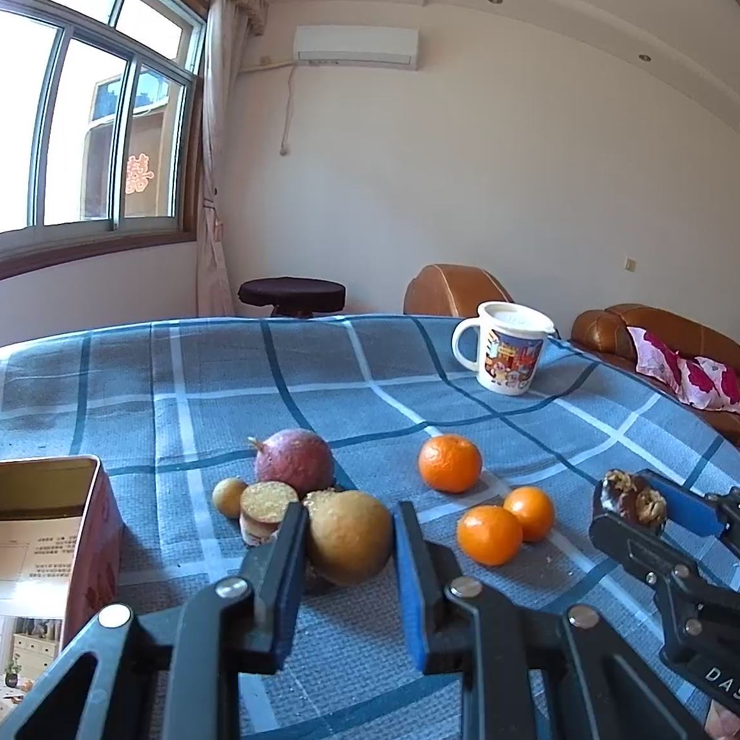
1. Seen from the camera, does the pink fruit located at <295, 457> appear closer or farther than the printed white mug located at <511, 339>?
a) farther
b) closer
b)
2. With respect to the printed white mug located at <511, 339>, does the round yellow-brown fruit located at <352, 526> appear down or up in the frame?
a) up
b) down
b)
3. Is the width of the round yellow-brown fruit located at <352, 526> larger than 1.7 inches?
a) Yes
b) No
b)
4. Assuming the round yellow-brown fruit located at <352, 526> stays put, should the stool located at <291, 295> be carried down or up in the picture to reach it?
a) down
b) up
a)
